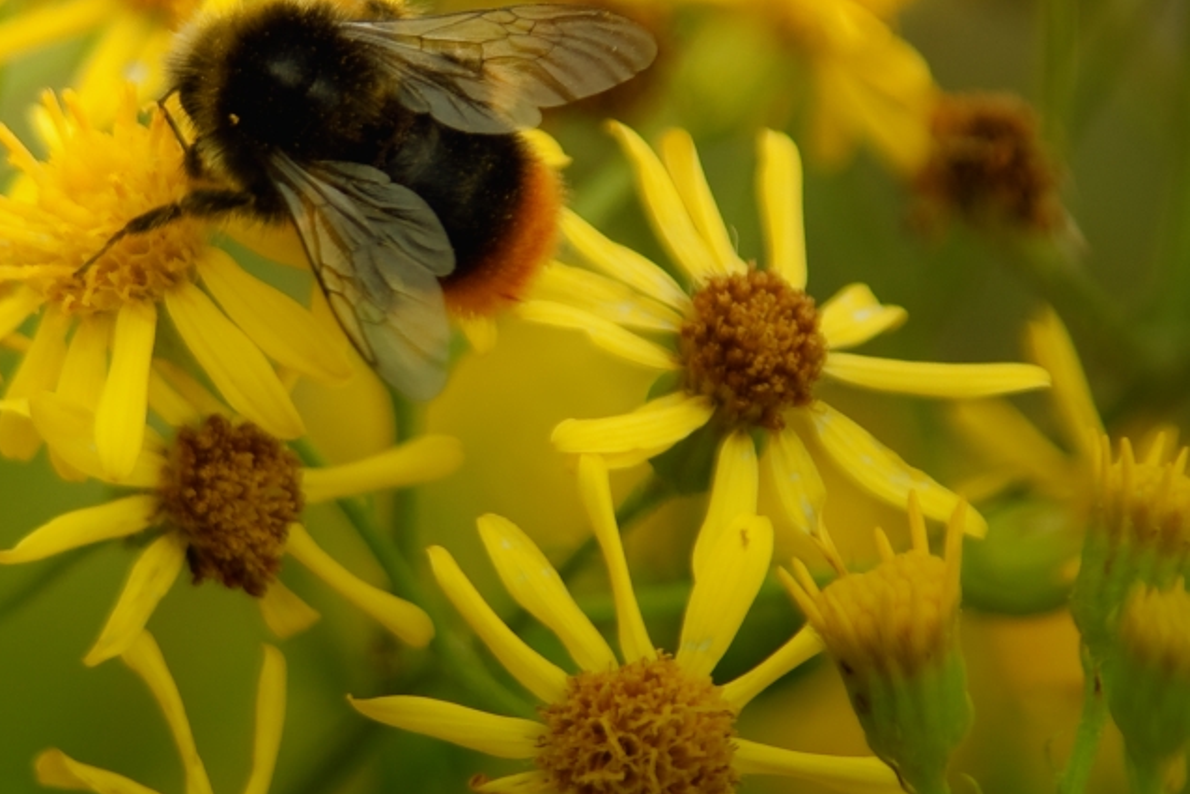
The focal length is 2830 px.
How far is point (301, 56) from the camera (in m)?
0.112
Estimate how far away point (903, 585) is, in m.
0.095
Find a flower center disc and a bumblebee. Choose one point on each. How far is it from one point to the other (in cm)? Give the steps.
Flower center disc: at (639, 759), depth ≈ 10.0 cm
Bumblebee: at (389, 152), depth ≈ 11.2 cm
Offset across the image ≈ 2.5 cm
Depth offset = 11.2 - 10.0 = 1.2 cm
Straight-line distance = √(offset across the image² + depth offset²) = √(2.5² + 1.2²) = 2.8 cm
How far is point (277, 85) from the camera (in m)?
0.110
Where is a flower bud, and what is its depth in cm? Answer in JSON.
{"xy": [901, 649], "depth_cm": 9.4}
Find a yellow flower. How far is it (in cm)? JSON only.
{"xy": [636, 742], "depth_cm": 10.1}
